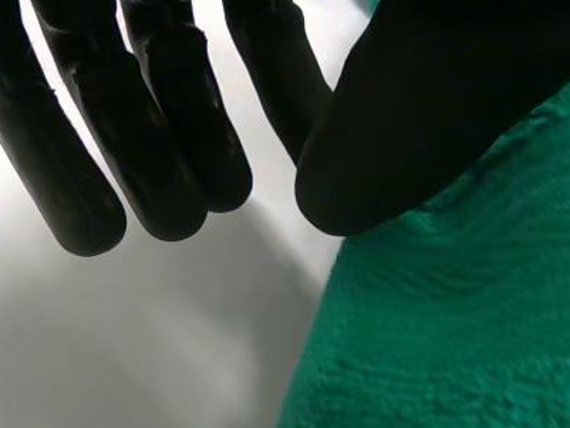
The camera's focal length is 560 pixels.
| sensor-to-spot at pixel <165, 371> distance (mm) | 206 |
| real distance the spot at pixel <230, 357> to the spot at pixel <151, 405> (mm) | 35 |
| real distance the spot at pixel <188, 339> to the spot at pixel <60, 343> (mm) | 51 |
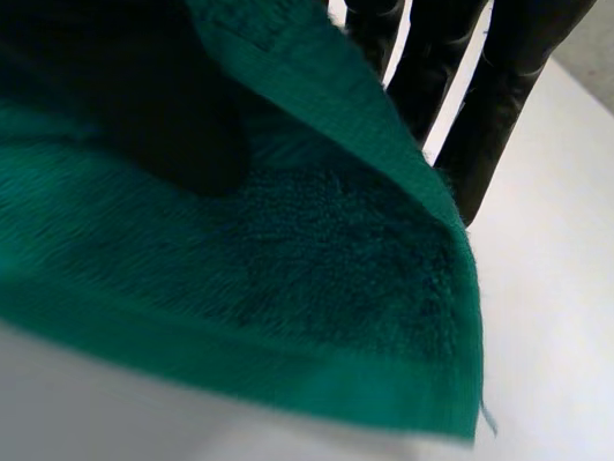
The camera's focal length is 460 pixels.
| sensor-to-spot at pixel <558, 305> distance (mm) | 231 |
| real distance the spot at pixel <532, 232> to the spot at pixel <231, 430> (mm) | 215 |
| real distance the spot at pixel <537, 215> to the spot at pixel <592, 114> (mm) | 320 |
